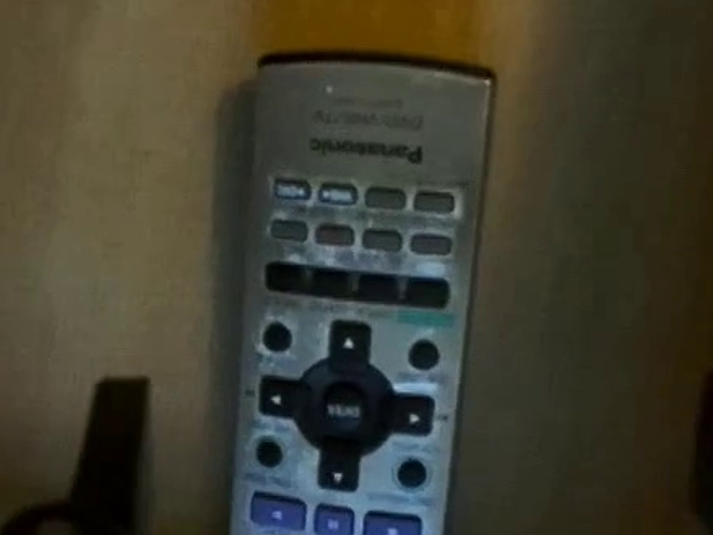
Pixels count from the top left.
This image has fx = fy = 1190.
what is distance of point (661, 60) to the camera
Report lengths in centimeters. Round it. 27 centimeters.
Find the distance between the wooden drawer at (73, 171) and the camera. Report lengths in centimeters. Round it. 29 centimeters.
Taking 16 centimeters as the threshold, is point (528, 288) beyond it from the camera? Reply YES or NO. YES.
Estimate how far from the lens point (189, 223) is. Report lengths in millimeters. 288 millimeters.
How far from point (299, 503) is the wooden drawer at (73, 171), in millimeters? 98 millimeters.
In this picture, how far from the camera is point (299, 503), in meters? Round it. 0.26 meters.
